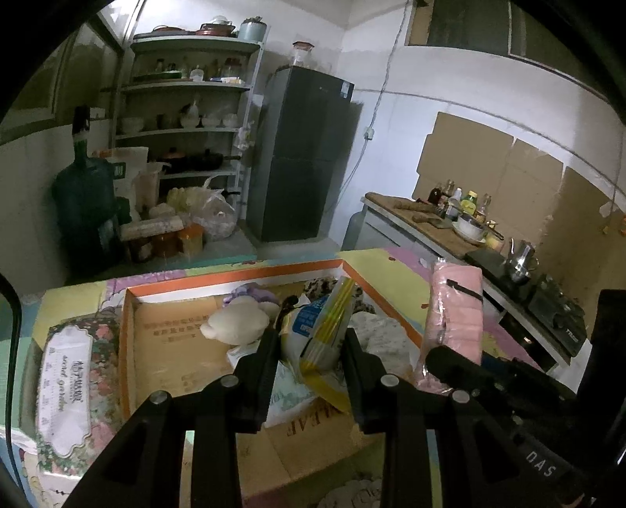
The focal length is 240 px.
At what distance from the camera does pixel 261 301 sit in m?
0.248

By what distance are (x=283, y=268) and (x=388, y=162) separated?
167.9 centimetres

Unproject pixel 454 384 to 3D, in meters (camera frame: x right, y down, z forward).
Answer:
(0.079, 0.062, 0.105)

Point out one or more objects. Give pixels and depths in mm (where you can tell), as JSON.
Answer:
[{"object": "kettle", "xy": [520, 258]}, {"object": "floral tissue pack", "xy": [65, 387]}, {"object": "cream plush", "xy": [237, 324], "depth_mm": 199}, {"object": "orange-rimmed cardboard box", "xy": [129, 344], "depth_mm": 178}, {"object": "dark fridge", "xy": [305, 156], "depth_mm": 1729}, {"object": "water jug", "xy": [84, 203]}]

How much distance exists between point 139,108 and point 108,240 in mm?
1370

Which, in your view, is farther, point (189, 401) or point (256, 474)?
point (256, 474)

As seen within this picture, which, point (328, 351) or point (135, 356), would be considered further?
point (135, 356)

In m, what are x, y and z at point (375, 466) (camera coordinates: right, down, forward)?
(0.055, 0.165, 0.149)

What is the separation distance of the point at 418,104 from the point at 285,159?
1.082 m

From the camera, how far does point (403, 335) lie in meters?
0.208

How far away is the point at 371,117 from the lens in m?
1.640

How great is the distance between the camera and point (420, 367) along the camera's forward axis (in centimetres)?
13.0

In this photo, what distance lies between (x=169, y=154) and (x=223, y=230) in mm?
1080

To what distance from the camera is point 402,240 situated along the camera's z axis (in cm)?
103.0

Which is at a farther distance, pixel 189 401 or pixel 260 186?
pixel 260 186

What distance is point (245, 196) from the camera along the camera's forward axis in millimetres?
2084

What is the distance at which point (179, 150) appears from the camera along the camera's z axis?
1530 millimetres

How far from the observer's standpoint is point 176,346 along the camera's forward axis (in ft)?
0.679
